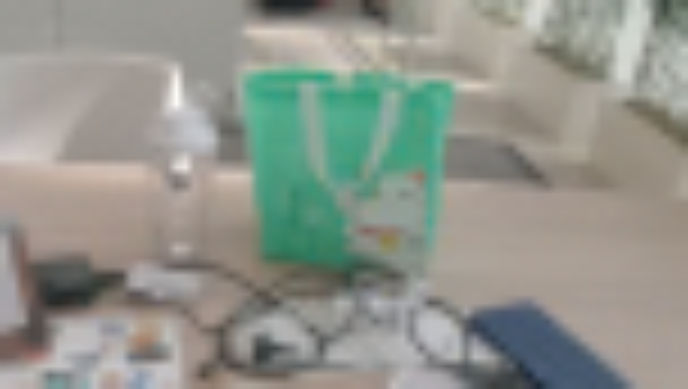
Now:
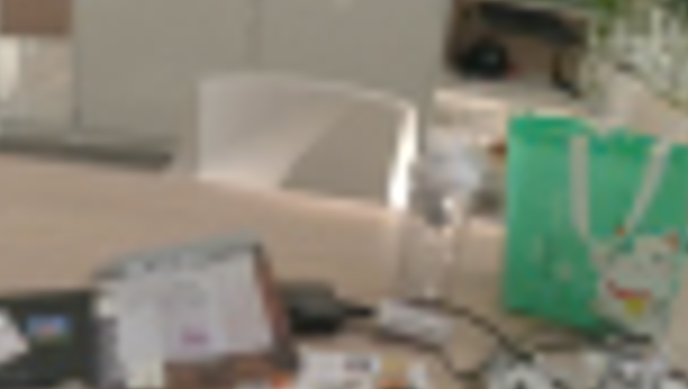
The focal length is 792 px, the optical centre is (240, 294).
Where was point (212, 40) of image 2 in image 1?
[18, 6]
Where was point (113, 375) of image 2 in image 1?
out of view
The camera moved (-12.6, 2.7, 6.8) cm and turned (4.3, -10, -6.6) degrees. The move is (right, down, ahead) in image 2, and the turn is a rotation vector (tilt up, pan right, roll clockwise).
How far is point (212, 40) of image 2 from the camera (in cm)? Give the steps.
Same point in image 1: (18, 6)
Lens distortion: too large to triangulate
Depth by eye ≈ 309.1 cm
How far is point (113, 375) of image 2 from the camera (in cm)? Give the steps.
Same point in image 1: out of view, so can't triangulate
Depth by eye ≈ 78.3 cm
